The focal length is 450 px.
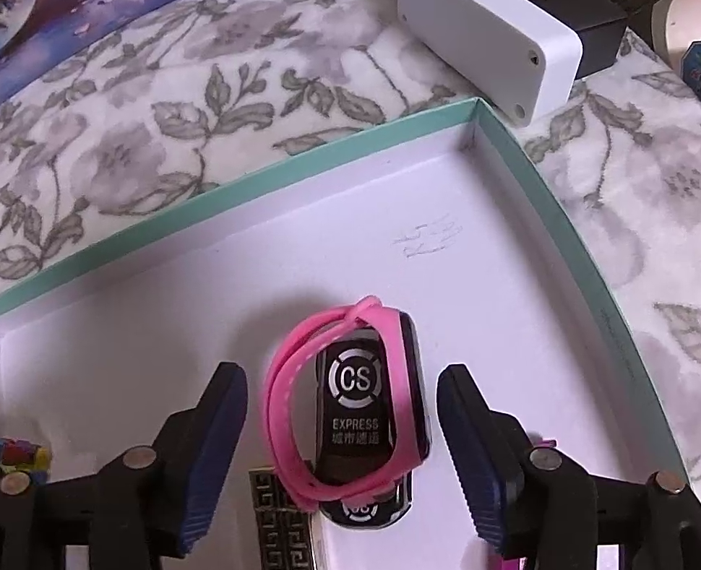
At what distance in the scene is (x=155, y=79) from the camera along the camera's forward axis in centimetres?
25.3

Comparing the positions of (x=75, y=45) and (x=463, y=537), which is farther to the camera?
(x=75, y=45)

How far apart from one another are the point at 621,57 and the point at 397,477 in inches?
10.27

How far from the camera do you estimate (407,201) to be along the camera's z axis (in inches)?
7.49

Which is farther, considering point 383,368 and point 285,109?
point 285,109

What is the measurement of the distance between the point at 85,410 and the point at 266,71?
20.9 centimetres

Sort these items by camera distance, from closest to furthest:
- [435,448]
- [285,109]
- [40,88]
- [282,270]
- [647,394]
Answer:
1. [647,394]
2. [435,448]
3. [282,270]
4. [285,109]
5. [40,88]

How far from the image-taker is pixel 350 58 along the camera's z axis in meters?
0.231

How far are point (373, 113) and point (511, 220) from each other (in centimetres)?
9.0

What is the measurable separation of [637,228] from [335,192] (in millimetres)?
140

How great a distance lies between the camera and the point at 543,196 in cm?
15.6

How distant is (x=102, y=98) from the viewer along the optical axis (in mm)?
259

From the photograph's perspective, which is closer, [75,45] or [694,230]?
[694,230]

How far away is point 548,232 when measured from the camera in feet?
0.525

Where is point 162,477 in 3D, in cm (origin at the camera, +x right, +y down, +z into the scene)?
(-3.5, 3.7, 7.3)

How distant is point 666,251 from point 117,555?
0.716 ft

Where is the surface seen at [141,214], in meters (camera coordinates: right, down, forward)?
(-0.110, -0.036, 0.215)

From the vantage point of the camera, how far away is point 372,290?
17.8 centimetres

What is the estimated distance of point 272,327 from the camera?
179mm

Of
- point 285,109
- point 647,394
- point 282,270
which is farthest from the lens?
point 285,109

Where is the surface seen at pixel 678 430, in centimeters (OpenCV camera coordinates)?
(13.3, 6.2, 13.7)

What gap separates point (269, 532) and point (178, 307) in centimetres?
10.5

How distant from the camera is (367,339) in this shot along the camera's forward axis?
0.464 ft
